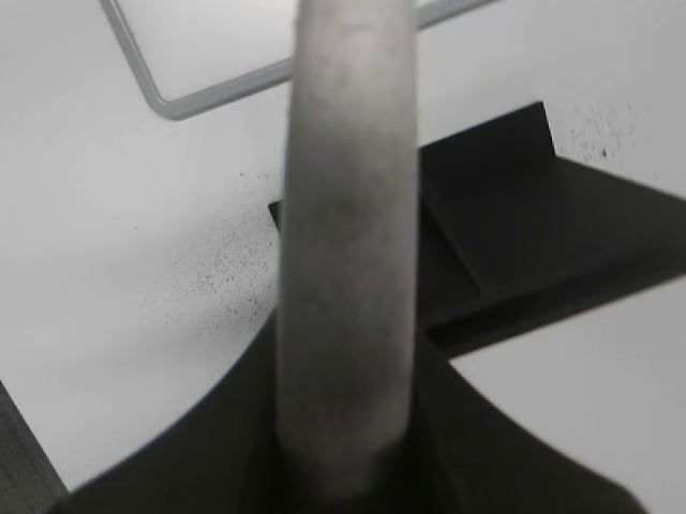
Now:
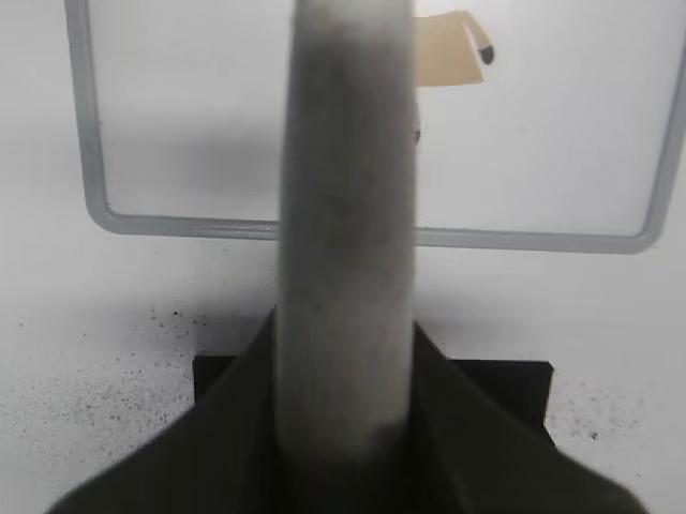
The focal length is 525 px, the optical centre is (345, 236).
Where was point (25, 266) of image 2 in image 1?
[124, 177]
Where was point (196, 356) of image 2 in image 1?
[269, 204]
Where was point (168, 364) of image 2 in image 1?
[252, 219]
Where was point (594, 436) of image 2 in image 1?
[604, 153]
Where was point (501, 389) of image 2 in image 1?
[511, 140]
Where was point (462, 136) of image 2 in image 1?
out of view
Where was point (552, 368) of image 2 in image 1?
[543, 106]
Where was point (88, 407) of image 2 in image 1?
[207, 278]
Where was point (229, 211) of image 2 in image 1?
[250, 71]
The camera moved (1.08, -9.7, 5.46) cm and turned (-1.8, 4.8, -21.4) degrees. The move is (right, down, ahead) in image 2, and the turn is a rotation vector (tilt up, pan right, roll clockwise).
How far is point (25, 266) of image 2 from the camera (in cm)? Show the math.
In image 1: (124, 177)
Lens distortion: small
With the camera's turn undone = (124, 177) rotated by (1.8, -4.8, 21.4) degrees = (112, 70)
Shift in y = 70 - 266 = -196 px
Pixels from centre = 70 - 236 = -166 px
Depth = (focal length * move down - pixels from centre * move ahead) / shift = (525 * (-9.7) - (-166) * 5.46) / (-196) = (-5092.5 - (-906.36)) / (-196) = -4186.14 / (-196) = 21.4 cm
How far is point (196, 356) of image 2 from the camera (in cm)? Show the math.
In image 1: (269, 204)
Lens distortion: small
With the camera's turn undone = (269, 204) rotated by (1.8, -4.8, 21.4) degrees = (245, 153)
Shift in y = 153 - 356 = -203 px
Pixels from centre = 153 - 236 = -83 px
Depth = (focal length * move down - pixels from centre * move ahead) / shift = (525 * (-9.7) - (-83) * 5.46) / (-203) = (-5092.5 - (-453.18)) / (-203) = -4639.32 / (-203) = 22.9 cm
